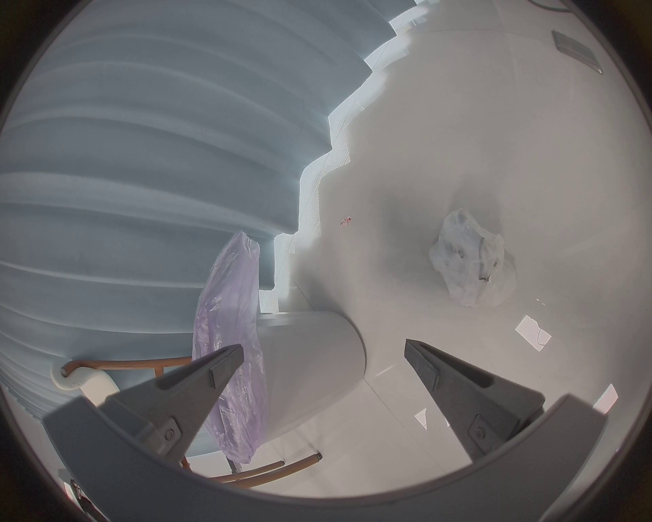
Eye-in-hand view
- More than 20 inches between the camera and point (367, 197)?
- no
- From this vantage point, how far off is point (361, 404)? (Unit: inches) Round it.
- 12 inches
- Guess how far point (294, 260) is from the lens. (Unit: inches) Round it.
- 20 inches
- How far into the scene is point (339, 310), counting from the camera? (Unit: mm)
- 373 millimeters
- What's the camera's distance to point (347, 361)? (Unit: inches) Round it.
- 11 inches
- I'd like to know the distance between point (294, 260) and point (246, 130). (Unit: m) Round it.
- 0.36 meters
